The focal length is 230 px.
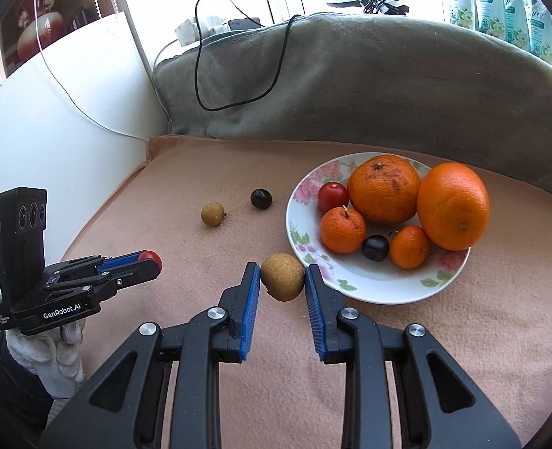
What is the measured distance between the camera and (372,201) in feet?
0.57

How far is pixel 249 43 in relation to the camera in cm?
23.0

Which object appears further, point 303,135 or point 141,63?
point 141,63

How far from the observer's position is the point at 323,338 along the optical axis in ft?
0.23

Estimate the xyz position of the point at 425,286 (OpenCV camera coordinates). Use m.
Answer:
(0.109, 0.047, 0.134)

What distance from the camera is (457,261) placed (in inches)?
5.29

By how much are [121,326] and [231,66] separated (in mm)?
365

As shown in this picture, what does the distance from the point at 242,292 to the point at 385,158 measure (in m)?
0.17

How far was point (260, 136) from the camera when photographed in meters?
0.33

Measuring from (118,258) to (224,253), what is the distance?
112 millimetres

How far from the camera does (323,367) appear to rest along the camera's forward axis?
0.453ft

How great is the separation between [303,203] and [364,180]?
2.57 inches

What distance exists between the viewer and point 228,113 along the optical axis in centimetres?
34.5

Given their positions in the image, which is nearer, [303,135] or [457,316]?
[457,316]

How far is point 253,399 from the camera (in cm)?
13.0

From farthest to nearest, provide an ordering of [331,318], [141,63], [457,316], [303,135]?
1. [141,63]
2. [303,135]
3. [457,316]
4. [331,318]

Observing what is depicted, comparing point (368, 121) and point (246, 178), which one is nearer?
point (368, 121)

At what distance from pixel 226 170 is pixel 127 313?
0.25m

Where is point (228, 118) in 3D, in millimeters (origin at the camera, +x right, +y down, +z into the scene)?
(-84, -183, 356)

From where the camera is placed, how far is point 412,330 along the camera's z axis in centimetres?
6.5

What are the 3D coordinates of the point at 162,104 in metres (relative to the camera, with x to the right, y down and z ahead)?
(-0.262, -0.270, 0.414)

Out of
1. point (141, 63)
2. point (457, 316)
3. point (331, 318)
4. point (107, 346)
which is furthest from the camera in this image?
point (141, 63)

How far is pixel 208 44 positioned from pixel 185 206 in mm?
245
